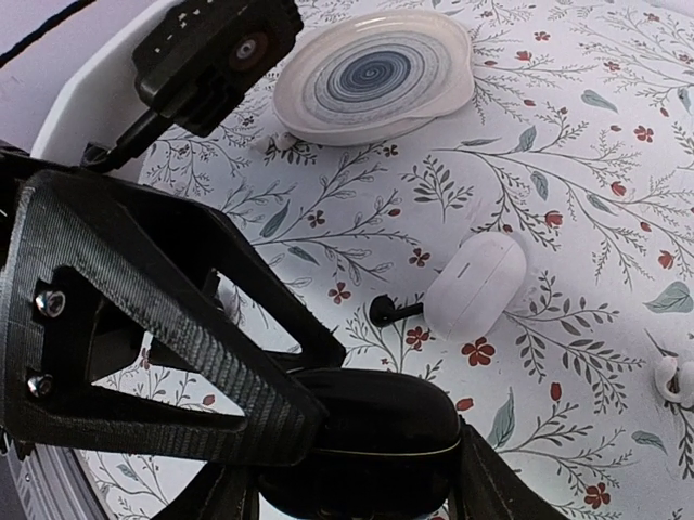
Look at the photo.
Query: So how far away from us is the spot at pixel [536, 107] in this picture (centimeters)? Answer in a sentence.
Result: Relative to the camera, the spot at pixel [536, 107] sits at a depth of 24.0 centimeters.
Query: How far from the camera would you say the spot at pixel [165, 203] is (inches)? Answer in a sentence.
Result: The range from the camera to the spot at pixel [165, 203] is 4.4 inches.
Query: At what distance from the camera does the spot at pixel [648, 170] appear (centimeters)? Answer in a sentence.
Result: The spot at pixel [648, 170] appears at a camera distance of 18.7 centimeters.
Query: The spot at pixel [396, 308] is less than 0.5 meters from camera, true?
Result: Yes.
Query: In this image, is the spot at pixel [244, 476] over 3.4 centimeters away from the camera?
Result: Yes.
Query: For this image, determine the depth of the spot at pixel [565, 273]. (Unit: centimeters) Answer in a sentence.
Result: The estimated depth of the spot at pixel [565, 273] from the camera is 18.5 centimeters.
